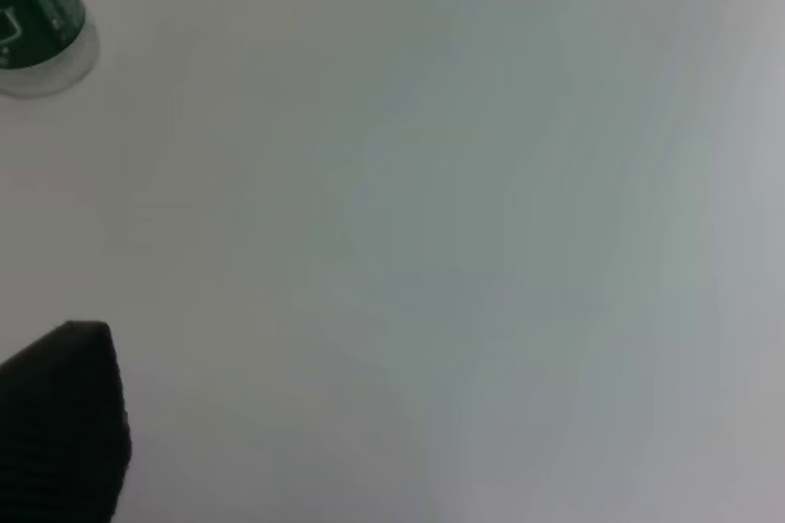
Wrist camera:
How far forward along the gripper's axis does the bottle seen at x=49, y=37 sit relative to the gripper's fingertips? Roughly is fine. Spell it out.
Twenty-six centimetres

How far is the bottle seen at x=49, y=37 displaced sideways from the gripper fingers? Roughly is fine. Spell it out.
Left: eighteen centimetres

